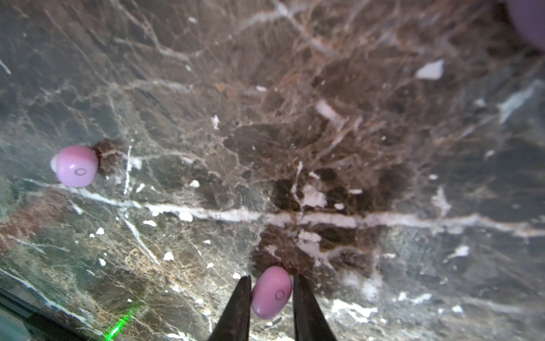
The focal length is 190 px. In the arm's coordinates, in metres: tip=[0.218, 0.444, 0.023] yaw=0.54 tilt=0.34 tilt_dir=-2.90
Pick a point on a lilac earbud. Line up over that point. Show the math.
Lilac earbud: at (271, 293)
Where the gripper would land: (268, 286)
Offset right in the picture ≈ 0.004 m
Offset up in the picture ≈ 0.006 m (as if seen from straight overhead; perspective puts the point's pixel below the landing spot)
Picture right, in the arm's axes = (cos(yaw), sin(yaw)) = (cos(0.54), sin(0.54)) = (0.858, 0.514)
Picture up, in the arm's axes = (-sin(yaw), cos(yaw)) = (-0.514, 0.858)
Move = offset right · picture right + offset up · picture up = 0.004 · (0.858, 0.514) + 0.006 · (-0.514, 0.858) = (0.000, 0.007) m
Goal = tip + move = (0.218, 0.444) + (0.000, 0.007) = (0.218, 0.451) m
Distance to move = √(0.000² + 0.007²) = 0.007 m
Already lined up (within 0.02 m)? 0.007 < 0.02, so yes
